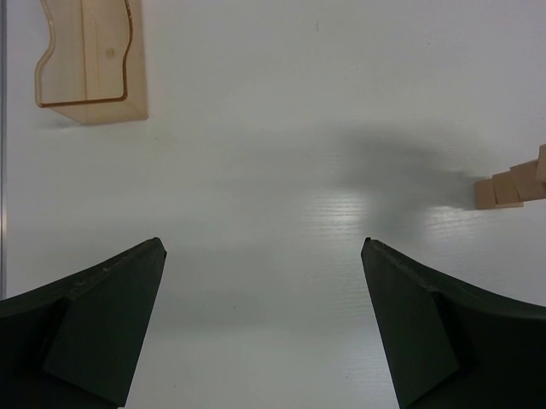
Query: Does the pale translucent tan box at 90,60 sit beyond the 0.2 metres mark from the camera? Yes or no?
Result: Yes.
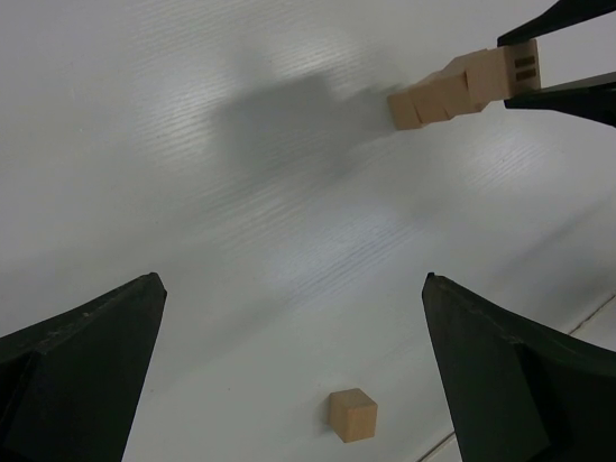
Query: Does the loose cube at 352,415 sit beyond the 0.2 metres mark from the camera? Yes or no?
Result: Yes.
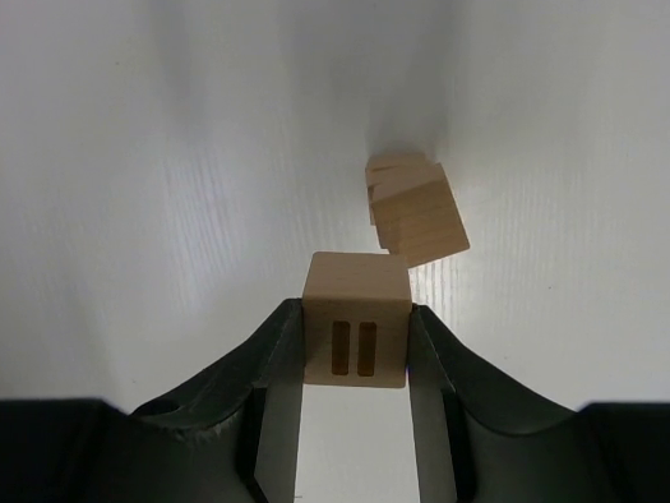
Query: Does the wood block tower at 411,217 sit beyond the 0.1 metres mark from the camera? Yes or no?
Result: Yes.
